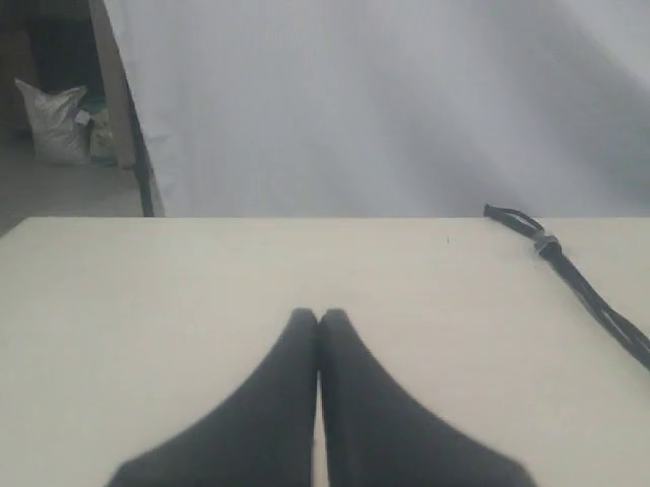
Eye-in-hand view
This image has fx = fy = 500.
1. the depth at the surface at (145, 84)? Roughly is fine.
83 cm
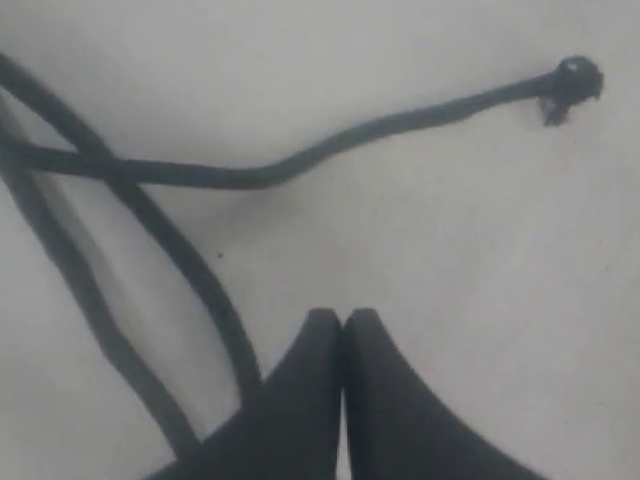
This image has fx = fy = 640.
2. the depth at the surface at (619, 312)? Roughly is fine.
23 cm
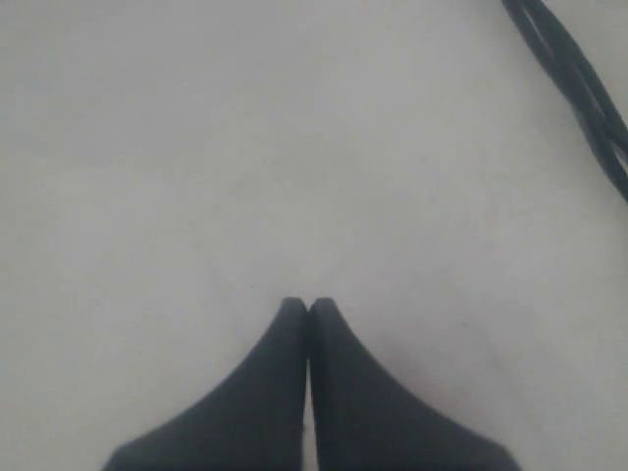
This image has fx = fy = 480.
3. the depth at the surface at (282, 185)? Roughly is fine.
32 cm
